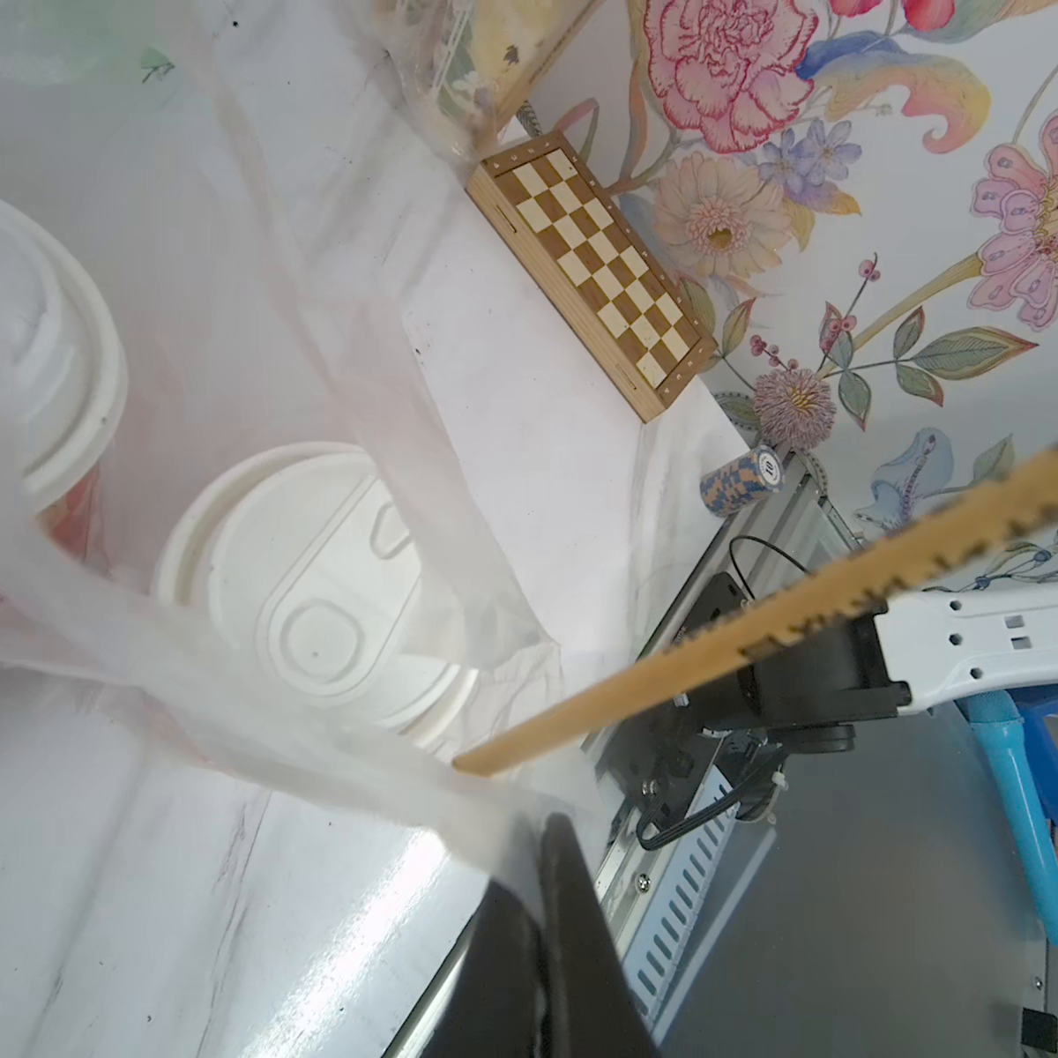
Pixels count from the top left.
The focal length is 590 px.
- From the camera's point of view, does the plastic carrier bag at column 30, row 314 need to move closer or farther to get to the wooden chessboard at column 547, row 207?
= farther
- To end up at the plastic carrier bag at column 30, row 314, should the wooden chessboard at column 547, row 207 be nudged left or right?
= left
